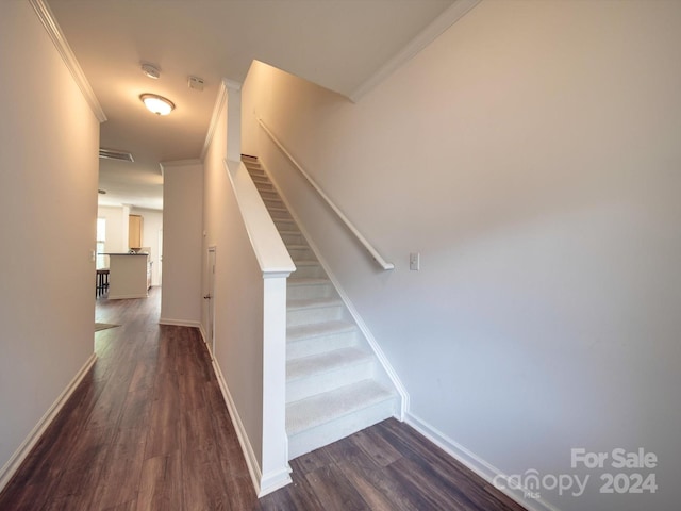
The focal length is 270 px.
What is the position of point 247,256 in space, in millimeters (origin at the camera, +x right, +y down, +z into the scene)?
(-577, 3, 1691)

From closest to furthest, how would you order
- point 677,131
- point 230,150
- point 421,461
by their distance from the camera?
point 677,131 → point 421,461 → point 230,150

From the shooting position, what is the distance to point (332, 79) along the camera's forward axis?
222 centimetres

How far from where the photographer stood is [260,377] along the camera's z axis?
1.42 meters

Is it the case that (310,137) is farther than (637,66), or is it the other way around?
(310,137)

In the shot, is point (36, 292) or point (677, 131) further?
point (36, 292)

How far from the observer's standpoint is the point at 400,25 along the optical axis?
5.51ft

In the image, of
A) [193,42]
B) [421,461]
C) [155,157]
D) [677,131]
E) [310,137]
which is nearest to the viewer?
[677,131]

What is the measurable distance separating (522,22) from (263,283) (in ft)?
5.84

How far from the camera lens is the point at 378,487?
56.4 inches

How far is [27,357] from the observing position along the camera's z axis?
164 centimetres

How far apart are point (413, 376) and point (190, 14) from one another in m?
2.71

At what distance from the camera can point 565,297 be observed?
119 centimetres

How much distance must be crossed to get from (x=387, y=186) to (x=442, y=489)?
1.87 metres

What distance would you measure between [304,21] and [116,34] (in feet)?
4.28

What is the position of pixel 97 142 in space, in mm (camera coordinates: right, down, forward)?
(-2631, -1226, 2955)

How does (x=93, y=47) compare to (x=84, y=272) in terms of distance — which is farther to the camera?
(x=84, y=272)

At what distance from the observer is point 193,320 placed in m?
4.52

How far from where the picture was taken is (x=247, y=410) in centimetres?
168

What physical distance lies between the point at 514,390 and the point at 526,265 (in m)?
0.63

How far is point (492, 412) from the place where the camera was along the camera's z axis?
1461 millimetres

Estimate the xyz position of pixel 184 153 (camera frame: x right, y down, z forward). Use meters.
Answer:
(-2.44, -1.59, 4.28)

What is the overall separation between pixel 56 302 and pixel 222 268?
1.17 meters
